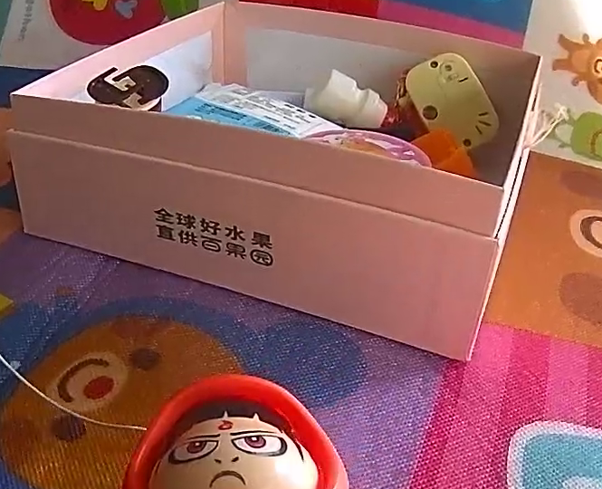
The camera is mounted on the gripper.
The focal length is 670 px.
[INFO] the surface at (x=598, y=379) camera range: 9.0 inches
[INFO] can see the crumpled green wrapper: nope
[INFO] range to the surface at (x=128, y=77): 11.2 inches
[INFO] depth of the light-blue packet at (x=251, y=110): 11.8 inches
